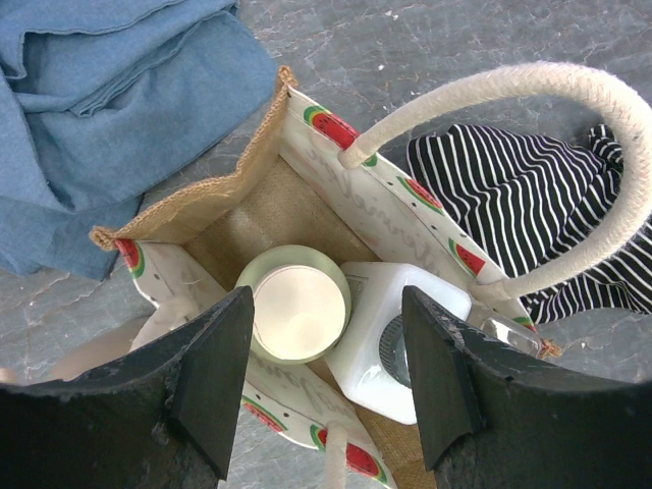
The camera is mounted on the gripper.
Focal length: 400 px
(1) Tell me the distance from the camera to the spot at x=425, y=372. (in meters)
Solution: 0.111
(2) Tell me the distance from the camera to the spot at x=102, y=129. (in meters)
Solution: 0.286
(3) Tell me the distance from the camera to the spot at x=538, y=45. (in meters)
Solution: 0.400
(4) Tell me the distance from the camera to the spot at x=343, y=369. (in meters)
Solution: 0.200
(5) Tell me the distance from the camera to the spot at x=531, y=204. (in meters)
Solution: 0.333
